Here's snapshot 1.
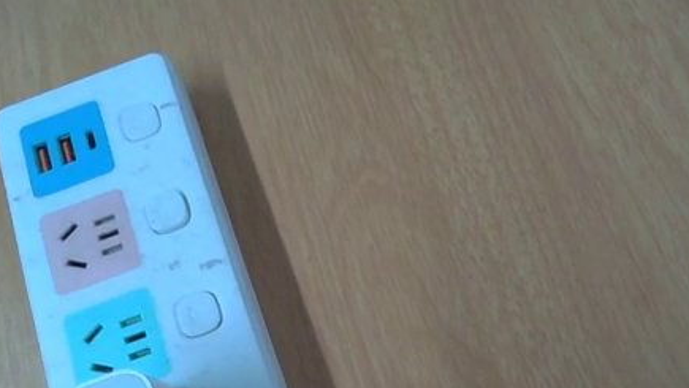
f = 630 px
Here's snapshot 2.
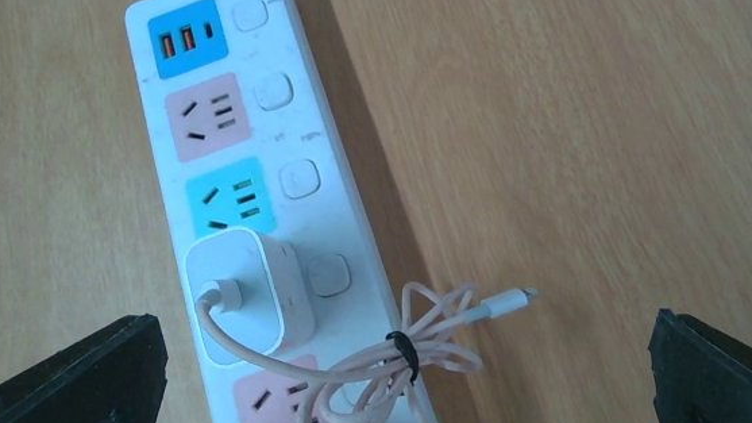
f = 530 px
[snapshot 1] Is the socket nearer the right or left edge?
Left
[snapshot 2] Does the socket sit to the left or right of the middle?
Left
